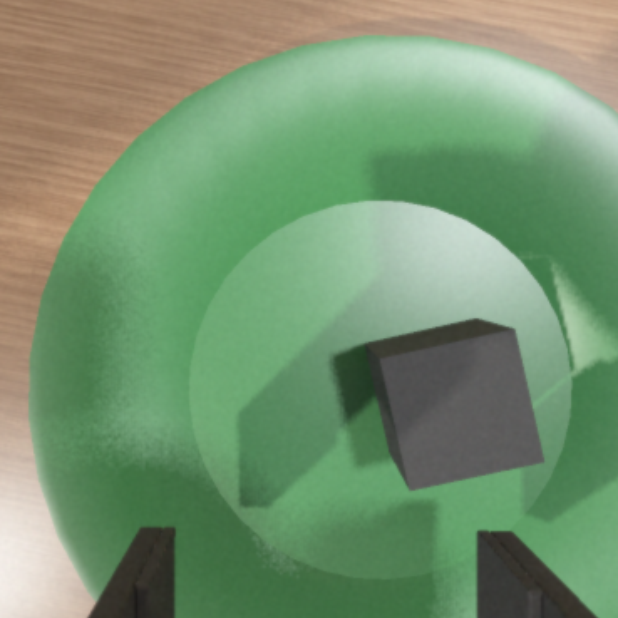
Input: Guess how far the spot at pixel (474, 576) is from the lens. [centimeters] Roughly is fine.
Output: 17cm
Input: What's the z-distance of the spot at pixel (228, 7) from the camera in centimeters? Roughly is fine.
Output: 16cm
Input: Check which of the cube located at (454, 402) and the plate located at (277, 404) is farther from the camera.
Output: The plate
Input: Guess how far the spot at pixel (195, 419) is from the lens. [centimeters] Roughly is fine.
Output: 17cm
